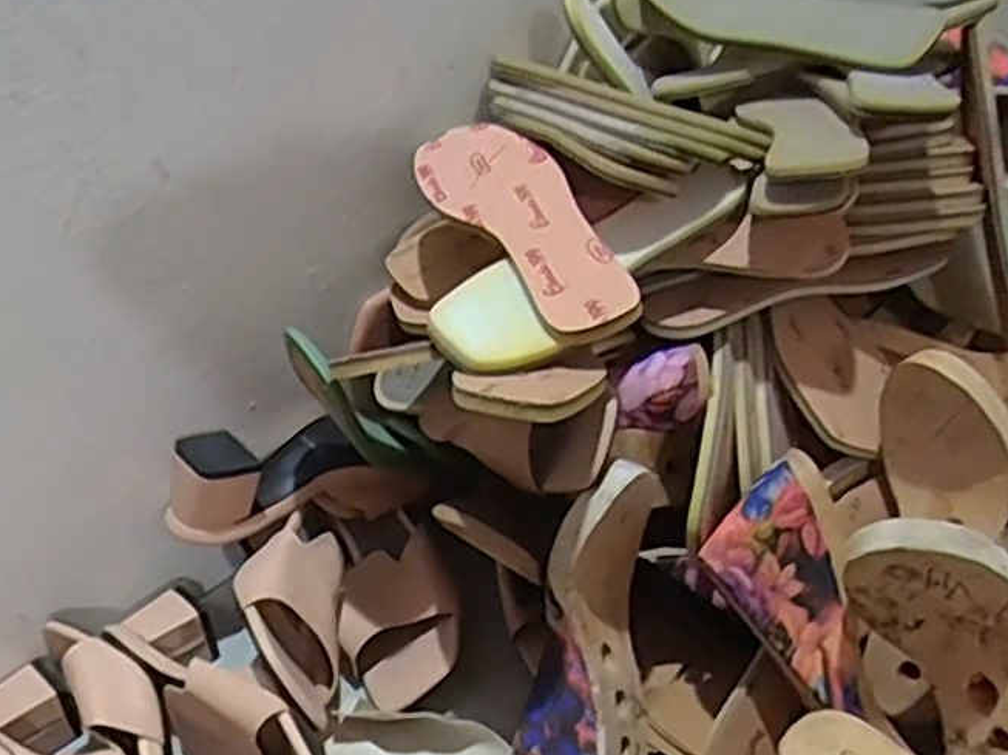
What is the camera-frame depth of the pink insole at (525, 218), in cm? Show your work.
Edges: (445, 132), (624, 317)
True size across the line of sight: about 16.8 cm
Size in pixels = sqrt((624 - 445)^2 + (317 - 132)^2) = 257 px
Focal length: about 930 px
Distance from the camera = focal length * true size / size in pixels = 930 * 16.8 / 257 = 60.8 cm
